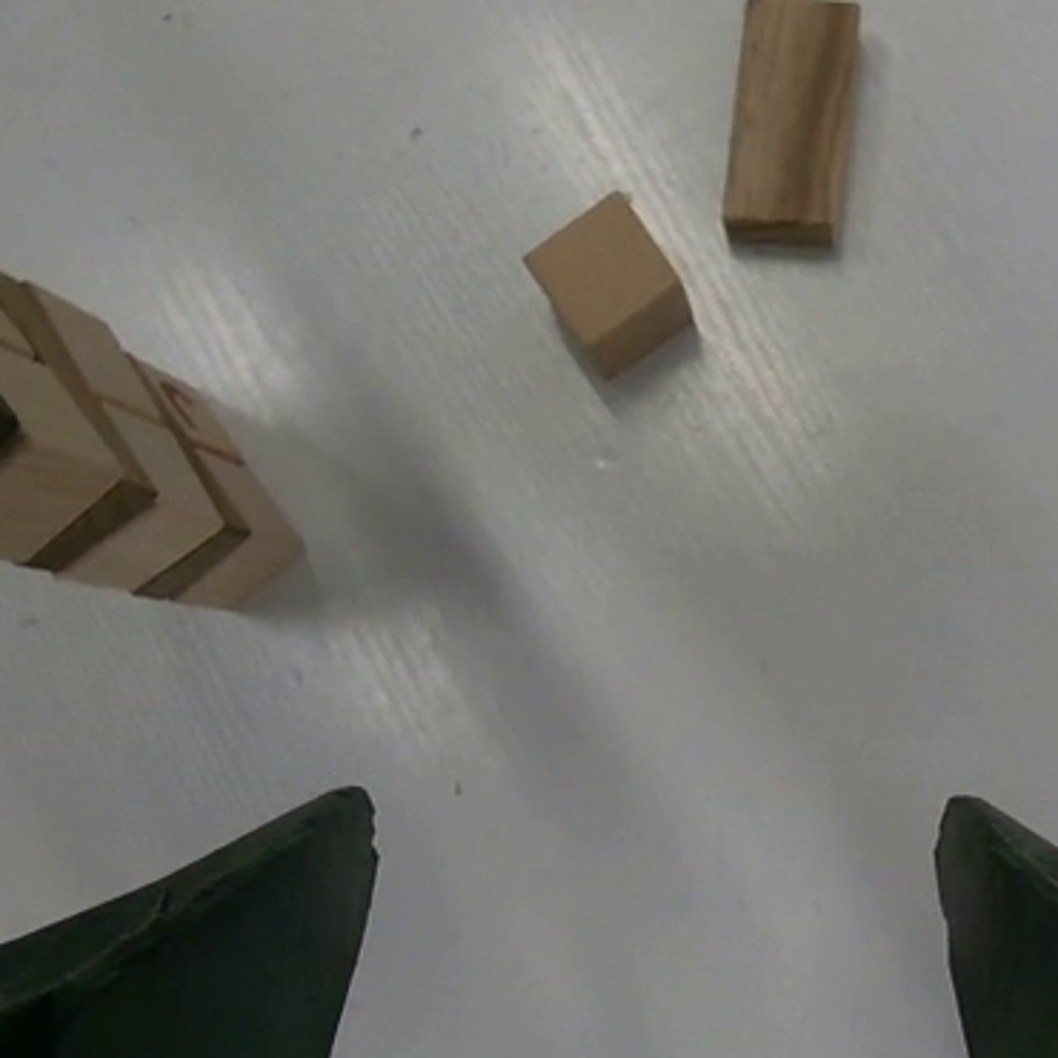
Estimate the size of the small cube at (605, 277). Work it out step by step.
Physical size ≈ 3.7 cm
Opposite edges: (569, 223), (653, 349)
Size in the image = √((653 − 569)² + (349 − 223)²) = 151 px
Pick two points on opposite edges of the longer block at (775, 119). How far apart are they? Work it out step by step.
Physical size ≈ 3.0 cm
Opposite edges: (736, 115), (850, 128)
Size in the image = √((850 − 736)² + (128 − 115)²) = 115 px
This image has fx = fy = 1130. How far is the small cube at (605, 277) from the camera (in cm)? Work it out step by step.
Depth = focal length × physical size ÷ size in the image = 1130 × 3.7 ÷ 151 = 27.7 cm
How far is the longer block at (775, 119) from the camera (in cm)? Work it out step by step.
Depth = focal length × physical size ÷ size in the image = 1130 × 3.0 ÷ 115 = 29.5 cm
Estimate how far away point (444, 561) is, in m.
0.312
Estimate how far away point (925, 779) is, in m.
0.297
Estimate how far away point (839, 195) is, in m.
0.290
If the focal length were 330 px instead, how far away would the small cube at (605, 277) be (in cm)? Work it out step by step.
Depth = focal length × physical size ÷ size in the image = 330 × 3.7 ÷ 151 = 8.1 cm
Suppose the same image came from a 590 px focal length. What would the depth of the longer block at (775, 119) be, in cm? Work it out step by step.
Depth = focal length × physical size ÷ size in the image = 590 × 3.0 ÷ 115 = 15.4 cm
